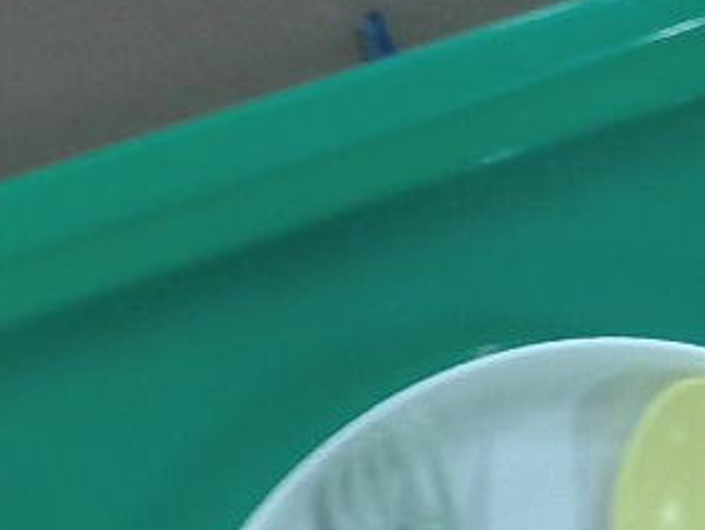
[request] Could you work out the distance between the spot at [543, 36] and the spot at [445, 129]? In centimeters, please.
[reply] 3 cm
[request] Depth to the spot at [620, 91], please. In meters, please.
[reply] 0.26 m
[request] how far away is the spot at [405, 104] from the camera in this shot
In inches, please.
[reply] 9 in
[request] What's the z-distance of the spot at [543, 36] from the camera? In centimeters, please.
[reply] 23 cm
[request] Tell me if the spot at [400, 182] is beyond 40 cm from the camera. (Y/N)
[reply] N
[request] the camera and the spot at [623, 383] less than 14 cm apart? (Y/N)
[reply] N
